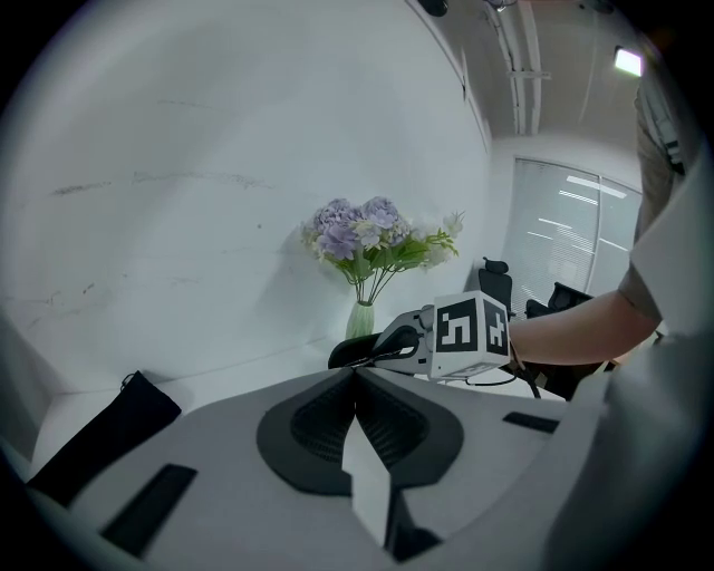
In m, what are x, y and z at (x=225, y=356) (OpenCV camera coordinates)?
(-0.230, 0.125, 0.240)

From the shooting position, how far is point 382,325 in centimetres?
56.7

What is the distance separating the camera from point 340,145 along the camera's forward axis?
10.58 inches

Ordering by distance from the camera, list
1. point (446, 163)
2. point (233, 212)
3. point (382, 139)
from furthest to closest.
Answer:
point (446, 163) → point (382, 139) → point (233, 212)

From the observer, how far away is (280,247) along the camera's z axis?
262mm

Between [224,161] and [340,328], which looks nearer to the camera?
[224,161]

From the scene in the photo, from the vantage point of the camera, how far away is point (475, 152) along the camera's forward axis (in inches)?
33.83

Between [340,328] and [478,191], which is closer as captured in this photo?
[340,328]

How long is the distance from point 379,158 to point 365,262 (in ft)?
0.935

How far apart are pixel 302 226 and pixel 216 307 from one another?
0.193 metres

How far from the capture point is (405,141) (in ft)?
1.243

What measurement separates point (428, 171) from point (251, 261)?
2.023ft

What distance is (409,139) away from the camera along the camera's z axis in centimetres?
39.0

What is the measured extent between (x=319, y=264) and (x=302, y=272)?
0.039 m

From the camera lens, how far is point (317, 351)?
380 millimetres

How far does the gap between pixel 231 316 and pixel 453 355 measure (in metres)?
0.312

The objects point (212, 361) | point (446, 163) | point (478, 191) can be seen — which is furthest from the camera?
point (478, 191)

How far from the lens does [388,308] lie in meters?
0.567

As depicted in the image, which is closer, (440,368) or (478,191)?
(440,368)

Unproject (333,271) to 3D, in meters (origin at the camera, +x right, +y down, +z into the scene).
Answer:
(-0.051, -0.030, 0.358)

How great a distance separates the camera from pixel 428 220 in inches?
23.26

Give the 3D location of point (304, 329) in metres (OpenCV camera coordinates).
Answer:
(-0.115, 0.097, 0.351)

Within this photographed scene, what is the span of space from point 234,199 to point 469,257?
1600 millimetres
